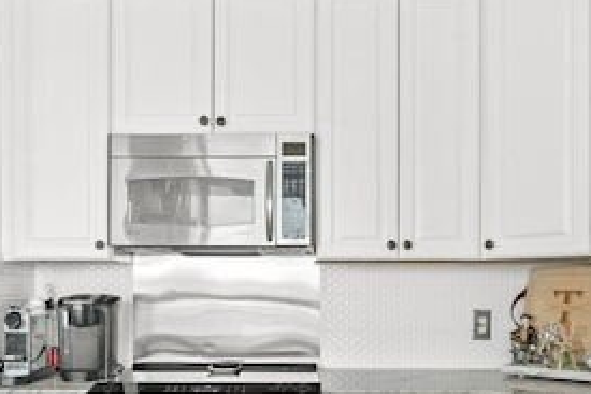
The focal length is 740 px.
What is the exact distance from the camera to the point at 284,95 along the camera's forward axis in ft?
9.20

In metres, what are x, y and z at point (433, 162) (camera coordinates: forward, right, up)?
(2.78, 0.51, 0.12)

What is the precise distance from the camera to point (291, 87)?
2.81 metres

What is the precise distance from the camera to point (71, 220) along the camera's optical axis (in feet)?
9.14

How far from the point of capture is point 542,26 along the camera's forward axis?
103 inches

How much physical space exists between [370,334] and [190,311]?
0.75 meters

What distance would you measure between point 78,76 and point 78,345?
1.00m

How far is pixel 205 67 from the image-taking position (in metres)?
2.82

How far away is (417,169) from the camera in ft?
9.11

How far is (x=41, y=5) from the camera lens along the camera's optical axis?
9.40ft

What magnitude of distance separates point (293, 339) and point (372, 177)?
748 mm

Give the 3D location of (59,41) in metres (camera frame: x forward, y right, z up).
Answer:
(2.85, -0.89, 0.57)

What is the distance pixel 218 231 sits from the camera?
8.89 ft

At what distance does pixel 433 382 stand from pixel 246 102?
123cm

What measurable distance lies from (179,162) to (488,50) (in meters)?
1.21

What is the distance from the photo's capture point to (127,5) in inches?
112

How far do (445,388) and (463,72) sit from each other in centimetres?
117

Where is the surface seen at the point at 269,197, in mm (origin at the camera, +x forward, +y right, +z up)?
(2726, -95, -5)
